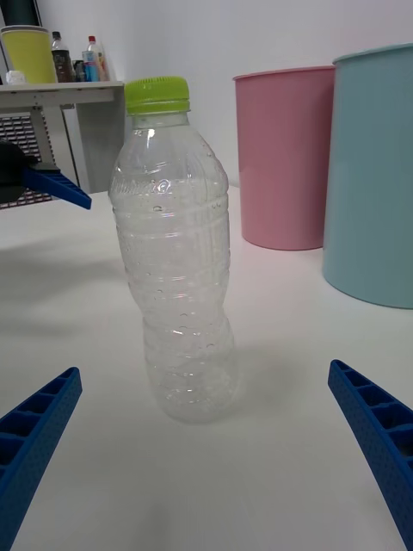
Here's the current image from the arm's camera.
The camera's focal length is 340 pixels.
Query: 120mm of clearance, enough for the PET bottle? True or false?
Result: true
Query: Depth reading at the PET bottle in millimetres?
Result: 170mm
